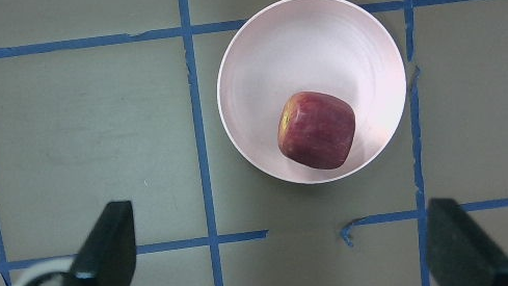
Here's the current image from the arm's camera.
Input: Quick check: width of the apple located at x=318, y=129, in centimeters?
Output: Looks like 7.2 centimeters.
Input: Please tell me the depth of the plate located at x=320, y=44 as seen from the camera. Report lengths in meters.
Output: I'd say 0.514 meters.
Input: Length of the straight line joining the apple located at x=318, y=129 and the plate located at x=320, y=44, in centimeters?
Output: About 10.6 centimeters.
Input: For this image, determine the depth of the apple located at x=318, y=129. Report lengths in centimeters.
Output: About 45.3 centimeters from the camera.
